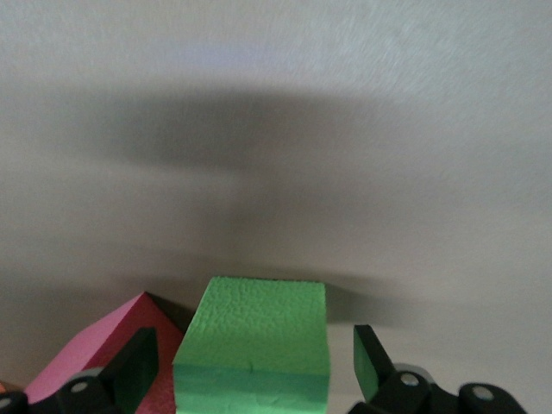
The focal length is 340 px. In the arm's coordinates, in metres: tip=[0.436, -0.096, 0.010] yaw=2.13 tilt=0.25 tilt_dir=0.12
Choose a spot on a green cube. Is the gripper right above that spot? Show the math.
Green cube: at (255, 333)
Going straight down, the gripper lands at: (255, 329)
Gap right in the image: about 0.005 m
Gap up in the image: about 0.019 m
Image right, in the arm's axes = (cos(yaw), sin(yaw)) = (cos(2.13), sin(2.13)) = (-0.531, 0.848)
Image up, in the arm's axes = (-sin(yaw), cos(yaw)) = (-0.848, -0.531)
Move = gap right * image right + gap up * image up = 0.005 * (-0.531, 0.848) + 0.019 * (-0.848, -0.531) = (-0.019, -0.006) m
Target = tip + move = (0.436, -0.096) + (-0.019, -0.006) = (0.417, -0.102) m
Length of the move = sqrt((-0.019)^2 + (-0.006)^2) = 0.01992 m
Lined up (within 0.02 m)? 0.01992 < 0.02, so yes
